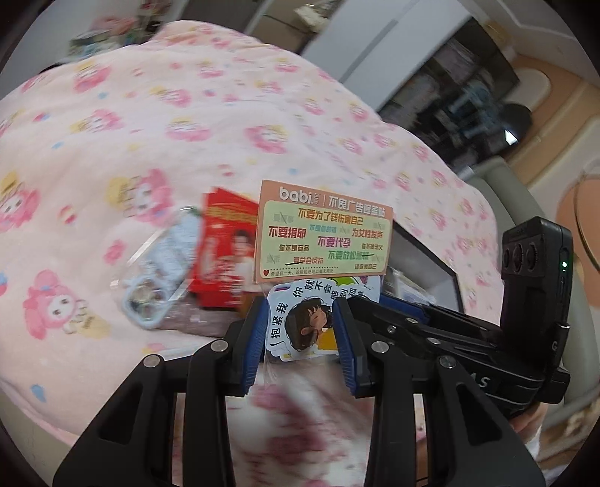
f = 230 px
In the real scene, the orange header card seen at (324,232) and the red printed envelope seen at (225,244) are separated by 0.159 m, point to point.
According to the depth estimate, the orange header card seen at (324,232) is 0.129 m from the camera.
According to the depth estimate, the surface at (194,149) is 0.313 m from the camera.
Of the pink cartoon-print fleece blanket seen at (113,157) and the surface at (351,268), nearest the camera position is the surface at (351,268).
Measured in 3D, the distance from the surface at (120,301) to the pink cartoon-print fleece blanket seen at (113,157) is 0.187 m.
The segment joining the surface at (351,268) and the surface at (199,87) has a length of 0.550 m.
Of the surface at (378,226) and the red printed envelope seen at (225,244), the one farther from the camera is the red printed envelope seen at (225,244).
